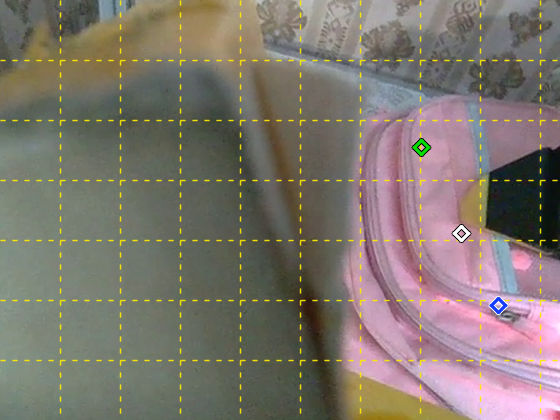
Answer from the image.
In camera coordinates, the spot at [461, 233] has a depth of 14.1 inches.
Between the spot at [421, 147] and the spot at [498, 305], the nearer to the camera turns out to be the spot at [498, 305].
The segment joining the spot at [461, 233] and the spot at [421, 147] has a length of 3.7 inches.
